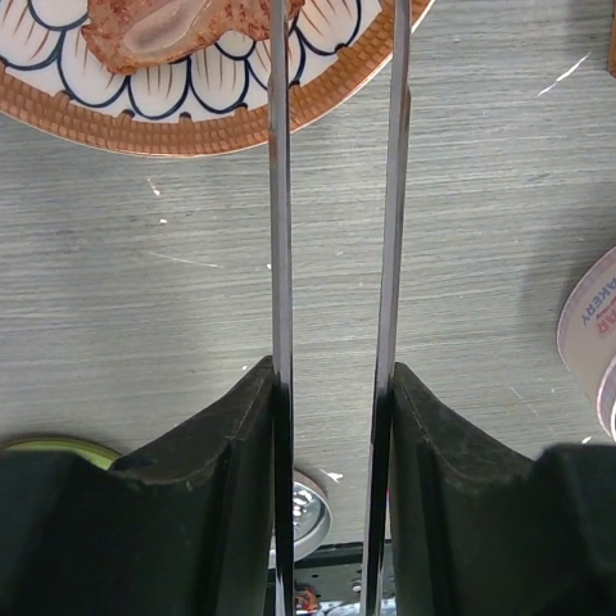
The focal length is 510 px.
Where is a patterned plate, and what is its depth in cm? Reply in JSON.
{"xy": [17, 54], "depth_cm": 17.1}
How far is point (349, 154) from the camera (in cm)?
22.9
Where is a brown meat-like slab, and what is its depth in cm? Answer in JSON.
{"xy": [130, 35], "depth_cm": 16.7}
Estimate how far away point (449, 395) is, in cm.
33.2
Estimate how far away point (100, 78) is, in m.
0.180
